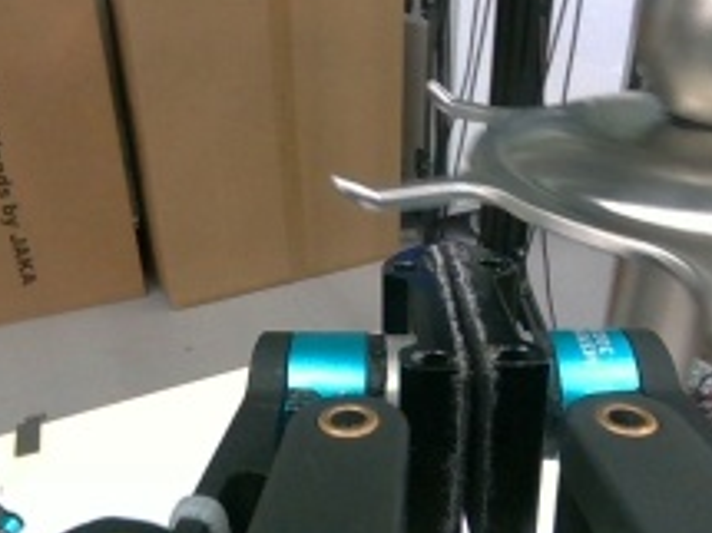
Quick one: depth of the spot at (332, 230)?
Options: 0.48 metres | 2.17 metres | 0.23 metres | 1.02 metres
2.17 metres
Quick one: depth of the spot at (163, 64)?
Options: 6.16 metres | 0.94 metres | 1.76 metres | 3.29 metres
1.76 metres
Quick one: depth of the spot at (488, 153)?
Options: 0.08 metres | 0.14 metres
0.14 metres
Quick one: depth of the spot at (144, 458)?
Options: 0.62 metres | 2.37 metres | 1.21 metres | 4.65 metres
0.62 metres
